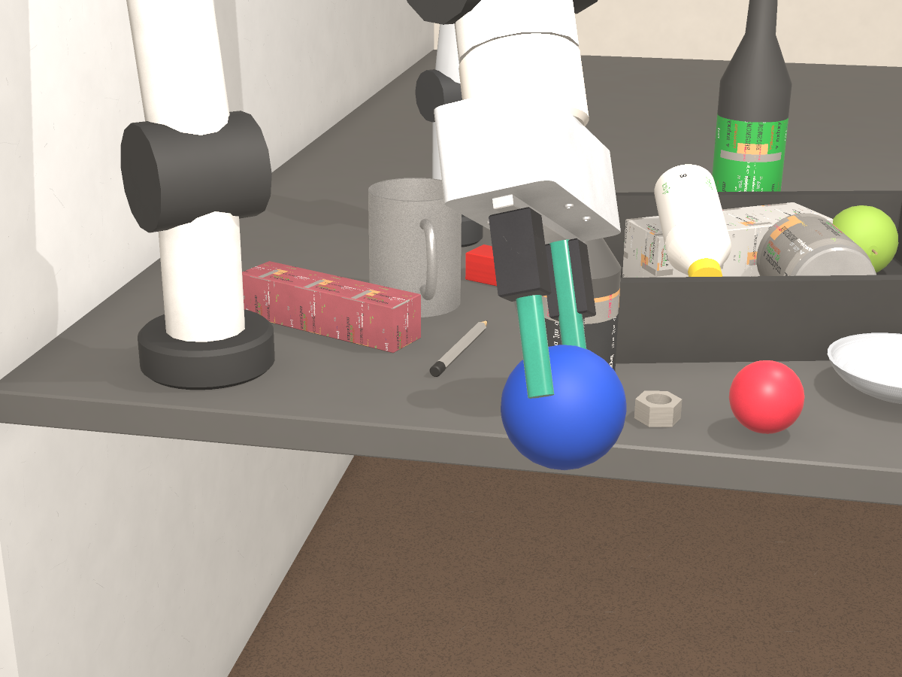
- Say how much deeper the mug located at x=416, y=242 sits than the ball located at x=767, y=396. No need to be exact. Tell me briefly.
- Approximately 240 millimeters.
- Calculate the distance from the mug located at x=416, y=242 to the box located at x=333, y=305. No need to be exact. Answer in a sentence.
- I get 103 millimeters.
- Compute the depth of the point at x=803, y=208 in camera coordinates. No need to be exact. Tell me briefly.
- Close to 1340 millimeters.
